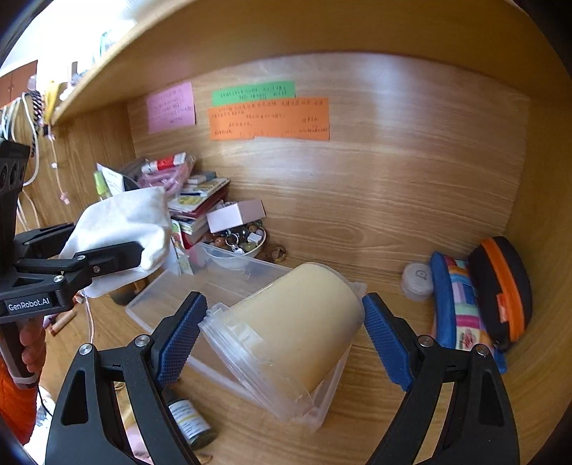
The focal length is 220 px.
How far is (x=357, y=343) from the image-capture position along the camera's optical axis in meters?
0.254

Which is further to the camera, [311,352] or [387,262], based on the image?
[387,262]

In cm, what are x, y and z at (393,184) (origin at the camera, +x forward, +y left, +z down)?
(28.3, -15.9, -7.8)

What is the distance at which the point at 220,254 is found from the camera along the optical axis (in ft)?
1.052

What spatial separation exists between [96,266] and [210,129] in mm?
319

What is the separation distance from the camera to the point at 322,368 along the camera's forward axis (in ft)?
0.274

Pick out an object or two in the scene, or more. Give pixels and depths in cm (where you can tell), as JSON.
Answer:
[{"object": "cream plastic container", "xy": [296, 328], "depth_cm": 8.6}, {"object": "orange sleeve", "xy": [14, 404]}]

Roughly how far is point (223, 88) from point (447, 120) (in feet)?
1.101

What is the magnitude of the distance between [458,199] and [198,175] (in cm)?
43.4

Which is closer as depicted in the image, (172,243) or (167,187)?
(167,187)

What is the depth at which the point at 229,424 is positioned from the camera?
0.562 feet

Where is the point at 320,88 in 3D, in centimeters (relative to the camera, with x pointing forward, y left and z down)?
(24.5, -5.1, -20.2)

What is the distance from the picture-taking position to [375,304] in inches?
3.79

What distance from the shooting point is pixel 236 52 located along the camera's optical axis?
19.2 centimetres

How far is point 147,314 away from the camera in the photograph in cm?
23.6

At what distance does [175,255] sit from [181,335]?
0.318m

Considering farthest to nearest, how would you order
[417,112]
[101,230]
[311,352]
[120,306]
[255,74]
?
[120,306], [255,74], [417,112], [101,230], [311,352]

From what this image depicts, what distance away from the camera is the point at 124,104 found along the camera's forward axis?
0.354 meters
